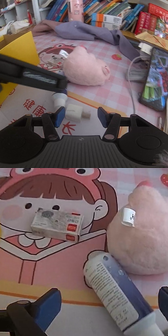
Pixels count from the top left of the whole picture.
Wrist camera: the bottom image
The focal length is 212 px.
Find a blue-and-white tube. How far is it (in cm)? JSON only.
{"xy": [120, 294], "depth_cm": 17.0}
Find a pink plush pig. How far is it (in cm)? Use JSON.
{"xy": [152, 237], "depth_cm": 16.9}
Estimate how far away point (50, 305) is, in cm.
11.9
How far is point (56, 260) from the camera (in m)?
0.214
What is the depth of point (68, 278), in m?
0.205
